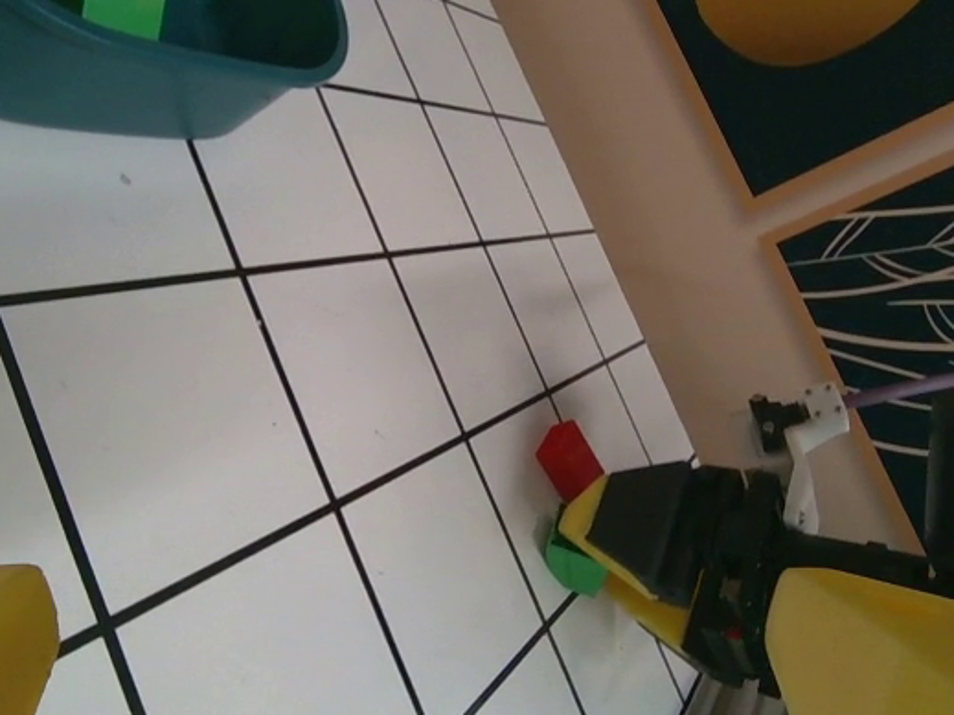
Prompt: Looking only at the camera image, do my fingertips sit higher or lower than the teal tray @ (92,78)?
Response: lower

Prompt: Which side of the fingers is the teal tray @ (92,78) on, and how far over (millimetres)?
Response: 94 millimeters left

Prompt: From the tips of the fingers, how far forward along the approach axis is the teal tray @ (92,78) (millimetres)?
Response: 157 millimeters

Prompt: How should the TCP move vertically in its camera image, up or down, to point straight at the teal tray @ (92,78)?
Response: up

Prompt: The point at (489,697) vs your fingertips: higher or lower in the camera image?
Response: lower

